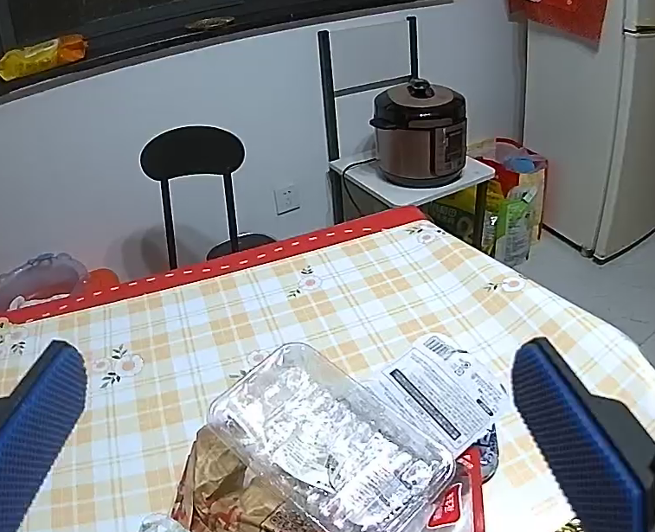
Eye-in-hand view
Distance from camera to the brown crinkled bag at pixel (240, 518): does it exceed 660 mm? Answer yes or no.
No
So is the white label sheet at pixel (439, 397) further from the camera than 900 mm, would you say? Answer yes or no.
No
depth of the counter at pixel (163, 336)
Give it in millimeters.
650 mm
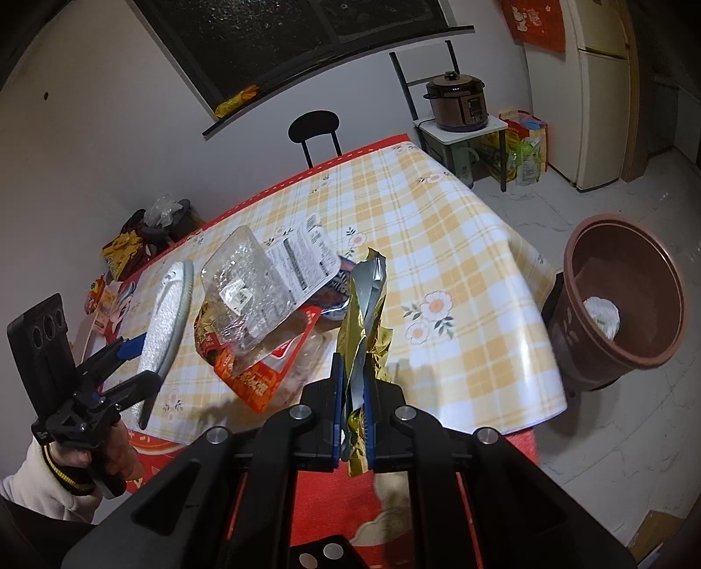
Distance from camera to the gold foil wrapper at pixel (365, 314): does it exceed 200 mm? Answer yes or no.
No
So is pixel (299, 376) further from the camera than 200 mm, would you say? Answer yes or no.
Yes
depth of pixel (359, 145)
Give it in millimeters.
1344 mm
